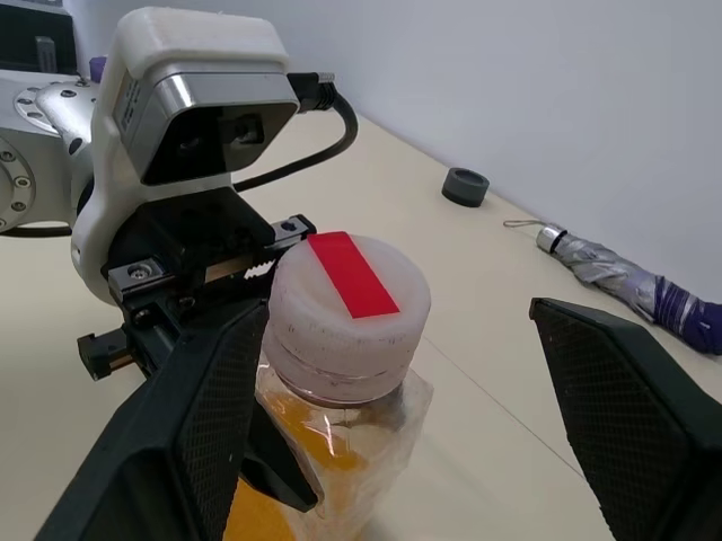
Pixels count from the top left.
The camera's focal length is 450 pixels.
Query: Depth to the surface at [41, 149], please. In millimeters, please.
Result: I'd say 184 mm.
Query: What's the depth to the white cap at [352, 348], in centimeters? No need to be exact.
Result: Around 10 cm.
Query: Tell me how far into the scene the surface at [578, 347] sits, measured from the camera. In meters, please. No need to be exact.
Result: 0.08 m or so.
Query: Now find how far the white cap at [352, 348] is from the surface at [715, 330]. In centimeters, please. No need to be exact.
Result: Around 53 cm, point to point.
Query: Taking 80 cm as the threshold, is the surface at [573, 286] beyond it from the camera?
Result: No.
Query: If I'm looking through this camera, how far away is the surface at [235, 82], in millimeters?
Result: Estimated at 116 mm.
